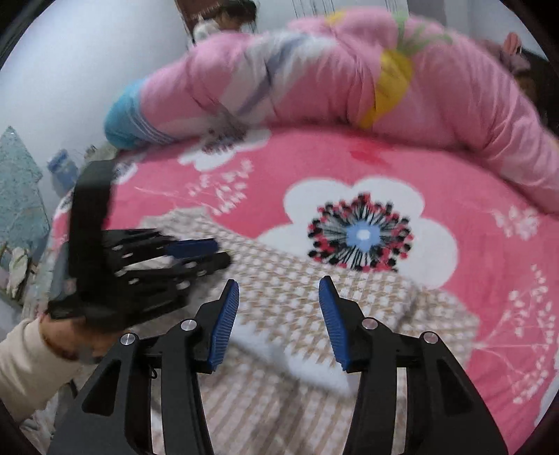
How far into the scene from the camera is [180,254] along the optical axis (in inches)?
7.93

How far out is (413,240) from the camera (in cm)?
22.2

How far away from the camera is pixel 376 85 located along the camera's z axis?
27.5cm

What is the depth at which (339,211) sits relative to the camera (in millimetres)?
274

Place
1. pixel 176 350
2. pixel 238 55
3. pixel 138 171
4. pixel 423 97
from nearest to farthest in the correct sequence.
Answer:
pixel 176 350 < pixel 423 97 < pixel 238 55 < pixel 138 171

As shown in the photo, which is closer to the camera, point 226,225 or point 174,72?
point 226,225

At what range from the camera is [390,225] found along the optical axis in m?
0.243

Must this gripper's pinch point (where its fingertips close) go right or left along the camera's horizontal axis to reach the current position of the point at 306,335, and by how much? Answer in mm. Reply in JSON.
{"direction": "right", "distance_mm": 22}

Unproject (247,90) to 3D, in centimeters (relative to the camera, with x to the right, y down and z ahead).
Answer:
(-6.3, -30.2, 38.9)

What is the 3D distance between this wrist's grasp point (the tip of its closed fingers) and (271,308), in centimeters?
5.3

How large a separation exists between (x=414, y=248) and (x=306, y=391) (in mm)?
192

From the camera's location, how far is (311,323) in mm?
161

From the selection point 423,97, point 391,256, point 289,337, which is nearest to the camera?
point 289,337

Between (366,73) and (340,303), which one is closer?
(340,303)

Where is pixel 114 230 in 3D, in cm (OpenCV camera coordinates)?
(-16.8, -0.1, 17.5)

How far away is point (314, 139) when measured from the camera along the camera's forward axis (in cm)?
40.2

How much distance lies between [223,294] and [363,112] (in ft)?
1.295

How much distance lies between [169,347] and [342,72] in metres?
0.421

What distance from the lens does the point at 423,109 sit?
0.273 metres

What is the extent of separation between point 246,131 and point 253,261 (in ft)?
1.346

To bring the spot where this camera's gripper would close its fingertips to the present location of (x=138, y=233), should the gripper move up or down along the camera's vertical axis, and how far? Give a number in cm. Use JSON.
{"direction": "up", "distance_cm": 3.4}

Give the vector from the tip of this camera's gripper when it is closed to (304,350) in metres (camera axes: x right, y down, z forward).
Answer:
(0.021, 0.056, 0.019)

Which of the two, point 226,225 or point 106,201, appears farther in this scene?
point 226,225

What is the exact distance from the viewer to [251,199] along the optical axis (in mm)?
330

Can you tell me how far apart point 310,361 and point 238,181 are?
0.312 m

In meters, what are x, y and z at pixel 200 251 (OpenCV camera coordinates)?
(-0.080, 0.022, 0.216)

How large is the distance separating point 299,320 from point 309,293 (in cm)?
2.6
